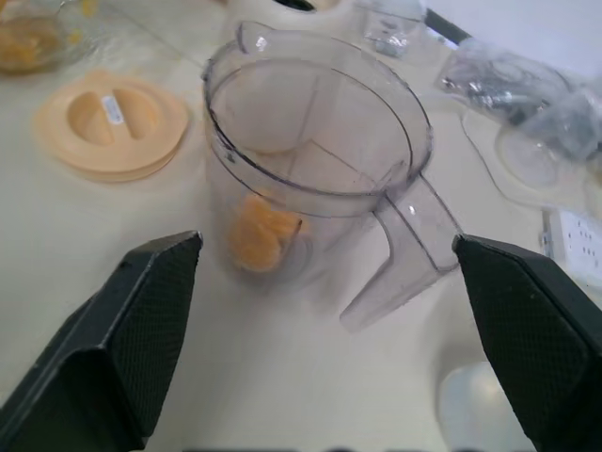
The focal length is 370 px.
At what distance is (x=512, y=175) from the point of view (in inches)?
19.27

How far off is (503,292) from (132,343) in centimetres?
7.3

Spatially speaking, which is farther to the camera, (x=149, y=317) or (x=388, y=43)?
(x=388, y=43)

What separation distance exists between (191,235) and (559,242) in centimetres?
46.4

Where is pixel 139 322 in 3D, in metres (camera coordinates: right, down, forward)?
(-0.027, 0.017, 0.064)

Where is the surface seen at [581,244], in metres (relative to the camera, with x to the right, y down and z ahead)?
(0.330, 0.022, 0.426)

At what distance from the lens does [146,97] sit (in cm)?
34.7

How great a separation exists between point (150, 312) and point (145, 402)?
0.052 feet

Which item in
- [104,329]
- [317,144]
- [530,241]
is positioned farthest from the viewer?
[530,241]

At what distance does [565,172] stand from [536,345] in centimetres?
56.9

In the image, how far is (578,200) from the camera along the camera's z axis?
0.495 m

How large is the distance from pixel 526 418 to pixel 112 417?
2.99 inches

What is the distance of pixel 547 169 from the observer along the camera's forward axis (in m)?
0.508

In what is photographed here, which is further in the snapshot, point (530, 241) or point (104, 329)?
point (530, 241)

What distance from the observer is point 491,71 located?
545 millimetres

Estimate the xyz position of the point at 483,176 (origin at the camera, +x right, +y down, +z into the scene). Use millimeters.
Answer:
(240, -63, 477)

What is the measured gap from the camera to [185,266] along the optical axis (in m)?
0.086

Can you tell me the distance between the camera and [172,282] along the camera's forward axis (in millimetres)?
78

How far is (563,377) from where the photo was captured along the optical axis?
0.061m

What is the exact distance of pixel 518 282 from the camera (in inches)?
2.84

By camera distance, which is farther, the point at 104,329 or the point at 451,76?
the point at 451,76

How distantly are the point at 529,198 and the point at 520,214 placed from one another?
35 millimetres

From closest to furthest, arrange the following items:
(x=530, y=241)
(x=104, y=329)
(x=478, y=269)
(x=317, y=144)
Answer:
(x=104, y=329) < (x=478, y=269) < (x=317, y=144) < (x=530, y=241)
